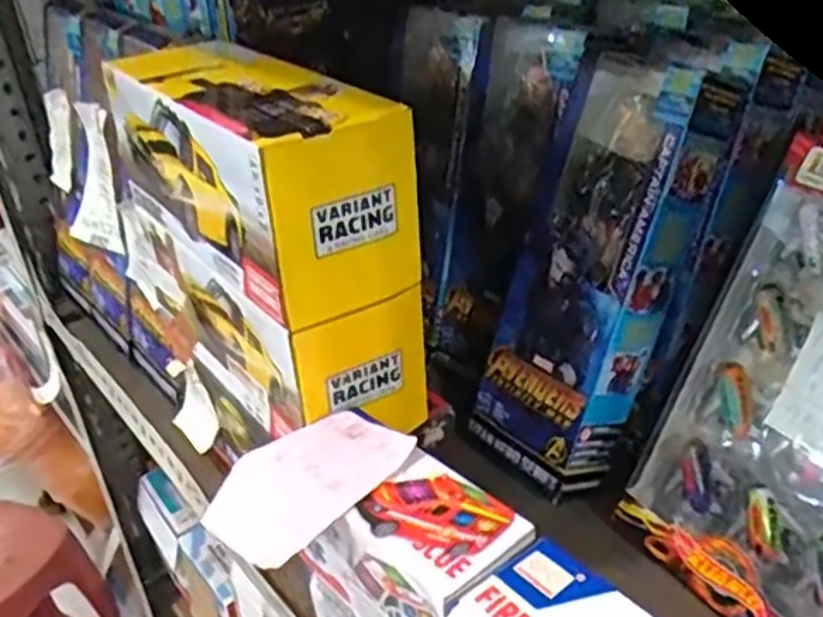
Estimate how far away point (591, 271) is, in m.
0.56
